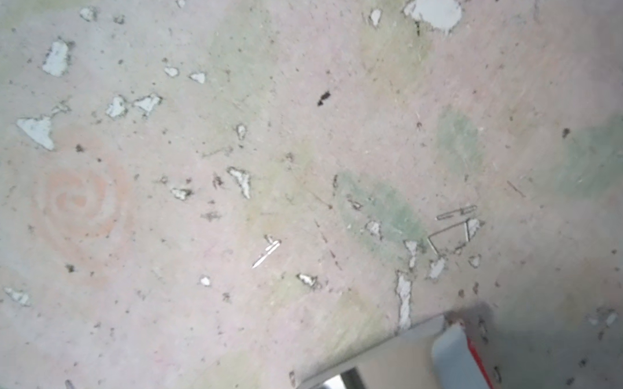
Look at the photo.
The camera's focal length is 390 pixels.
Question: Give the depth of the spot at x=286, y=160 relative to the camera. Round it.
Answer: 5in.

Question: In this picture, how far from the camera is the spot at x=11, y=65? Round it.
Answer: Its depth is about 7in.

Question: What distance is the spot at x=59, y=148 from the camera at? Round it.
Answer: Estimated at 6in.

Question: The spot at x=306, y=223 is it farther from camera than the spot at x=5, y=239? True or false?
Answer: False

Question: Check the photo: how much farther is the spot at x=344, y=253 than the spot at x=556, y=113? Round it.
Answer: By about 1in.

